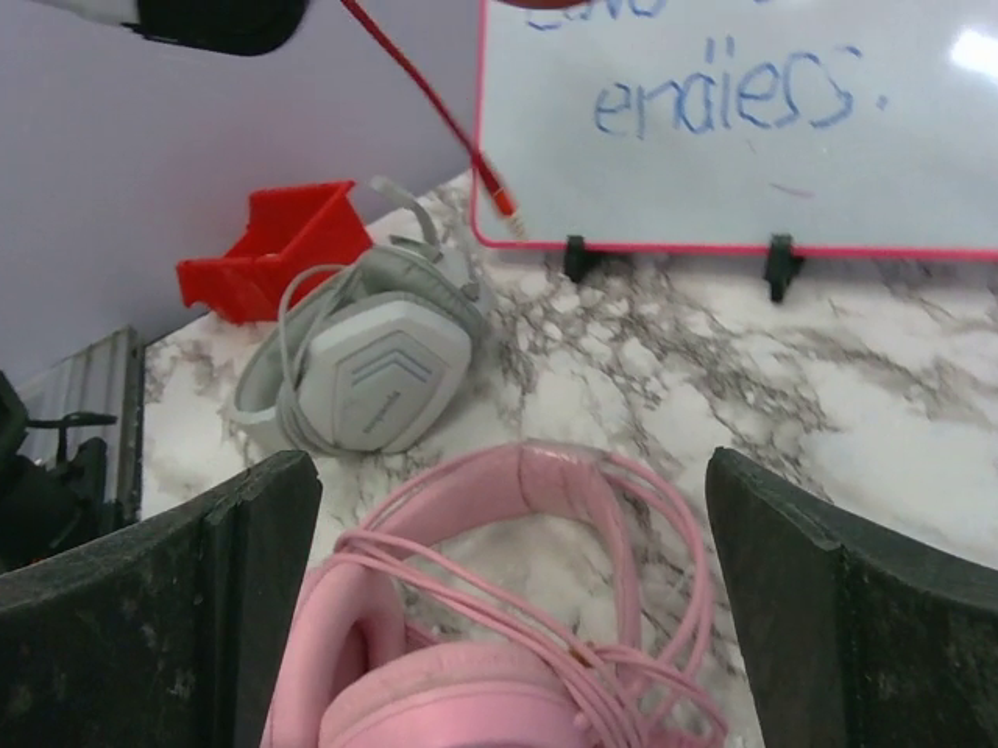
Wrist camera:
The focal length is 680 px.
Is the pink headphones at pixel (379,689) leftward or rightward of the gripper?
Should be left.

Figure out whether the whiteboard at pixel (880,128) lies left or right of the hand.
For the whiteboard at pixel (880,128), it's right.

If the gripper moves 20 cm in the direction it points, is it still short of the whiteboard at pixel (880,128), or not? Answer yes or no.
yes

